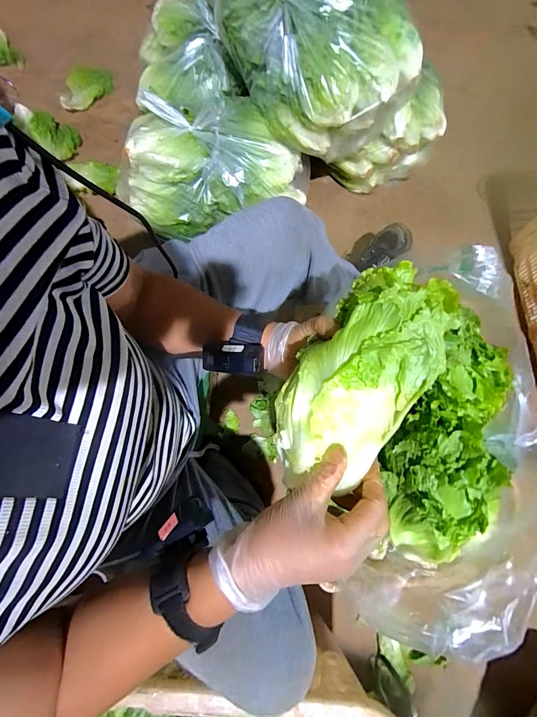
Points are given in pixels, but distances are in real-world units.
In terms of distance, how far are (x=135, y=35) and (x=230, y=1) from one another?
2.035 ft

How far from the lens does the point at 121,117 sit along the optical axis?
1028 millimetres

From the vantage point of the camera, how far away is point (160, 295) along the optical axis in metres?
0.392

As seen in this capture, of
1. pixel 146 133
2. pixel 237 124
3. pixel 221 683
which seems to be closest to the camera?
pixel 221 683

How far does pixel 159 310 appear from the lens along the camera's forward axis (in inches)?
15.46

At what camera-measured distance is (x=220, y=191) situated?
0.732 m

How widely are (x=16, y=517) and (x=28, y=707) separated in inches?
6.45

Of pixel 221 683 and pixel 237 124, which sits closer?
pixel 221 683

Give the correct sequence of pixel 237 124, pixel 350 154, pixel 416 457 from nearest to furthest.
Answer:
pixel 416 457 < pixel 237 124 < pixel 350 154

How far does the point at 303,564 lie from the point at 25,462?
0.667ft

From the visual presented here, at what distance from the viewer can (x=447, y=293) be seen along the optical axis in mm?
286

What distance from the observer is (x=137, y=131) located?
680mm

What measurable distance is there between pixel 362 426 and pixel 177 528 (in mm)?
194

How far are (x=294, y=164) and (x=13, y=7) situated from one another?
4.682 ft

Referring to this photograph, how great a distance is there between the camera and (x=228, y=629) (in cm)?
36.3

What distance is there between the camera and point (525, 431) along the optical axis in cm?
44.8

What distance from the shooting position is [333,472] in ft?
0.863

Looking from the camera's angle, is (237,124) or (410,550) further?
(237,124)

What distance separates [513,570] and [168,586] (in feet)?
1.385

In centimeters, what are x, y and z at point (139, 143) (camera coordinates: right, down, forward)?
(-26.6, -44.3, 67.6)

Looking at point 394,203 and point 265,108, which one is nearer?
point 265,108

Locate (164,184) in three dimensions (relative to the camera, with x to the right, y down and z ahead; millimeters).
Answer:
(-231, -387, 730)

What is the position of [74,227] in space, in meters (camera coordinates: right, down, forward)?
(-0.135, -0.091, 0.228)
